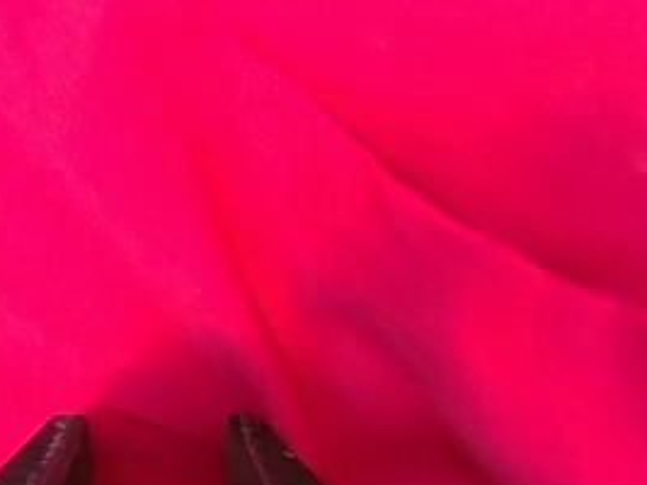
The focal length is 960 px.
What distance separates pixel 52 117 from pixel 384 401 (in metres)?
0.065

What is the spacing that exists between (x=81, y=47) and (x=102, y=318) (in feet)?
0.132

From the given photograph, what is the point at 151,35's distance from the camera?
0.140 metres

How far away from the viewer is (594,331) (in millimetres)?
143

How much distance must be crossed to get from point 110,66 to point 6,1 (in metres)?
0.020

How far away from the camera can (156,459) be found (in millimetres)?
146

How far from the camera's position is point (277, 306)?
142 mm

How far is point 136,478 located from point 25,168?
0.168 ft

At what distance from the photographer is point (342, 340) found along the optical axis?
14.2 centimetres

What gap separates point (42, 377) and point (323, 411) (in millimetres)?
43

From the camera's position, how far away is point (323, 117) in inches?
5.59

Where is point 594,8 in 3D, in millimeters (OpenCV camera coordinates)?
(36, -32, 140)

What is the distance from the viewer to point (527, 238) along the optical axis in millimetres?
143

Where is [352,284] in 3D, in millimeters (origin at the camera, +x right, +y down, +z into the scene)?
(4, 6, 141)

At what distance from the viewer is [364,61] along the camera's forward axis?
0.141 meters

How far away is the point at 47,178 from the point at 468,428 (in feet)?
0.237

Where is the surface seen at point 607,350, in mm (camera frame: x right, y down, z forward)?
(39, 16, 143)

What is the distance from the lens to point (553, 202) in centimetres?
14.2
